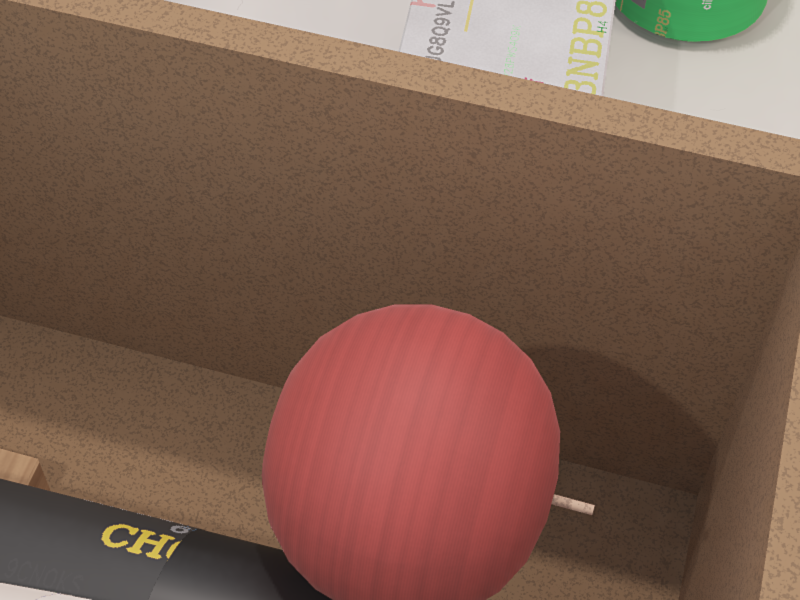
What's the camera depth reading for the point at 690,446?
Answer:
47.5 centimetres.
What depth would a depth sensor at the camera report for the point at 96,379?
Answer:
52.1 centimetres.
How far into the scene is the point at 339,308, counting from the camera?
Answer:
46.9 centimetres.
